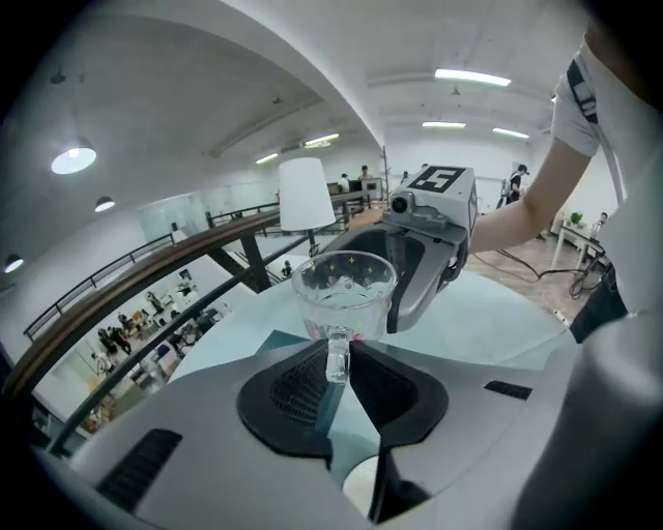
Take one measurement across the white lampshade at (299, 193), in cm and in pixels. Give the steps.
Physical span: about 12.5 cm
Edges: (279, 196), (328, 191)
Span in the image = sqrt((328 - 279)^2 + (196 - 191)^2) = 49 px
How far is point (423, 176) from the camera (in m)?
0.16
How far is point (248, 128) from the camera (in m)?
3.25
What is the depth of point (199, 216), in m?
4.47
